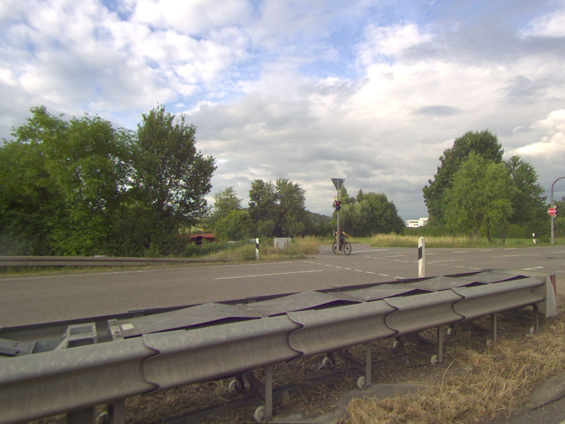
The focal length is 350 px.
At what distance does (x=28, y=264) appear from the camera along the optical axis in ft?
39.2

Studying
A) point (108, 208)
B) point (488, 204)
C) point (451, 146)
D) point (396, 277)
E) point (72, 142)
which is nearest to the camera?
point (396, 277)

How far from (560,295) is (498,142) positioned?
38543 millimetres

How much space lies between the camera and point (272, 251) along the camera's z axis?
739 inches

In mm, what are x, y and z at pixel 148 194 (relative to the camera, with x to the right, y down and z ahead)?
(-6444, -826, 16729)

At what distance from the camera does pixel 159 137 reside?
1724 centimetres

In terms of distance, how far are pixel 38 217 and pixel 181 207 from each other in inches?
240

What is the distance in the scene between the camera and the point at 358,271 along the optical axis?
35.4 ft

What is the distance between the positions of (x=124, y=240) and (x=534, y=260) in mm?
17417

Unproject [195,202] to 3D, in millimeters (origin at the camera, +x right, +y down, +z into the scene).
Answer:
(-4553, -486, 18060)

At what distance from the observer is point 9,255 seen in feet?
37.8

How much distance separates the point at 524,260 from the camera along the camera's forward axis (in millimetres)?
13603

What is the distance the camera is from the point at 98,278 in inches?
396

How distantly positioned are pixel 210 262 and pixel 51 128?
8744mm

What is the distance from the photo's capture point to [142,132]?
659 inches

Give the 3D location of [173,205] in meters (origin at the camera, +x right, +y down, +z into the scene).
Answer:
(-5.64, -0.30, 18.06)

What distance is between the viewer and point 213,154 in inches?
670

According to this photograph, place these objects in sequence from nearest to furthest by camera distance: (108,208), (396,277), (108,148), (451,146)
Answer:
(396,277) < (108,148) < (108,208) < (451,146)

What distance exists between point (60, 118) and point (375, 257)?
14986 mm

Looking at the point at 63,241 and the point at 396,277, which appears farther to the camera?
the point at 63,241

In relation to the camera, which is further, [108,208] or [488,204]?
[488,204]

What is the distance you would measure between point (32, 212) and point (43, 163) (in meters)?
2.29

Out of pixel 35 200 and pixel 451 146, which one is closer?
pixel 35 200
